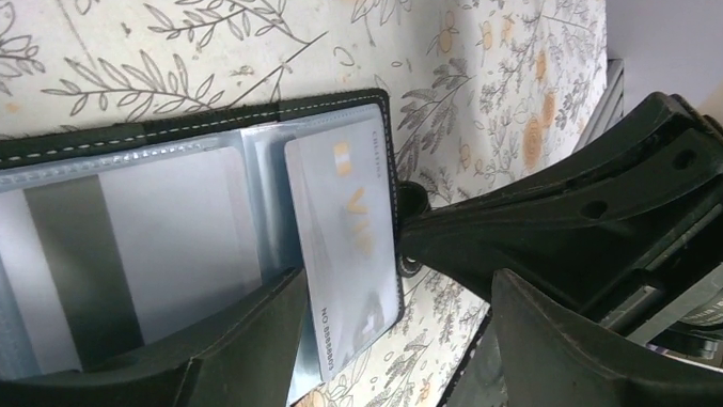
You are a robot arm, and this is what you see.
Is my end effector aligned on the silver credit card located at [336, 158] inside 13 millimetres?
no
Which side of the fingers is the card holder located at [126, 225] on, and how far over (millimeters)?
left 63 millimetres
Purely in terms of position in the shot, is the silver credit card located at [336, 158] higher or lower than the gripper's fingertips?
higher
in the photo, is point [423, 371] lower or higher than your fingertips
lower
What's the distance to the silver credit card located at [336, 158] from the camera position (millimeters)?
about 156 millimetres
